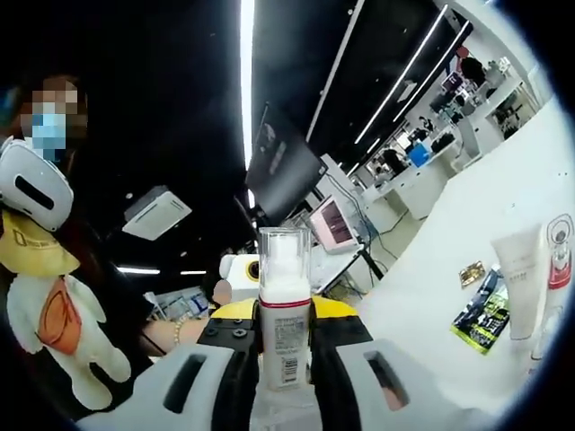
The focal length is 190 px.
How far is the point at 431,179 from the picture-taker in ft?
6.608

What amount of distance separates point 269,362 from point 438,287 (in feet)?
1.468

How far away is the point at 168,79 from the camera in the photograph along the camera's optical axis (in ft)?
4.030

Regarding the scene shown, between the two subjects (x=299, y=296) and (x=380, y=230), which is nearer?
(x=299, y=296)

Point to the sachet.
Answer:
(482, 314)

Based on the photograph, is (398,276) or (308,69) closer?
(398,276)

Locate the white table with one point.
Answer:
(449,260)

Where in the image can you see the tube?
(521, 278)

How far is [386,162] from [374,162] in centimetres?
86.2

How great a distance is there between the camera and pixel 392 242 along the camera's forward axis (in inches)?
112.29

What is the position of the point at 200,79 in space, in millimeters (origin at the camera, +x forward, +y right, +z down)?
(1462, -884, -1439)

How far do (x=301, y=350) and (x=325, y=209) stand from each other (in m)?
0.773

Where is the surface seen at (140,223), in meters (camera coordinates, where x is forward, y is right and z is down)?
(2.290, -2.209, 0.105)

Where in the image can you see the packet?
(471, 271)

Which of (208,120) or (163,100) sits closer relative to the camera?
(163,100)

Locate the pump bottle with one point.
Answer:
(559, 251)

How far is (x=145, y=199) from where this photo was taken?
86.31 inches

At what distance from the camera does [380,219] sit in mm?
3506

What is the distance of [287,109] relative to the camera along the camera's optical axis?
2.726 metres

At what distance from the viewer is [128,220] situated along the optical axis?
2100 millimetres

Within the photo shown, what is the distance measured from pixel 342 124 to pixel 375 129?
169.6cm

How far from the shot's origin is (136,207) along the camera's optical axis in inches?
84.81
